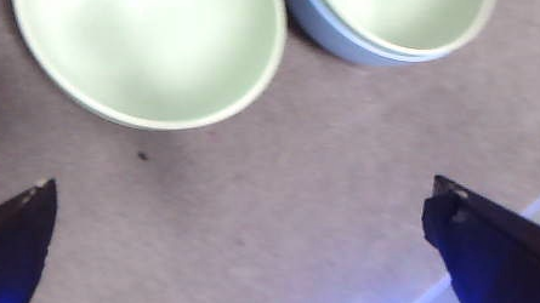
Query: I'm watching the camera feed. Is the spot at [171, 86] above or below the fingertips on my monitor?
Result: The spot at [171, 86] appears above the fingertips in the photo.
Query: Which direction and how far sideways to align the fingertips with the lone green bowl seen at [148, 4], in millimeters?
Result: It's 57 mm left.
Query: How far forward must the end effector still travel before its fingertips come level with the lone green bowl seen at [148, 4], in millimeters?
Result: Around 210 mm to go.
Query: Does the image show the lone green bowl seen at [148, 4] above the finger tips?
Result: Yes.
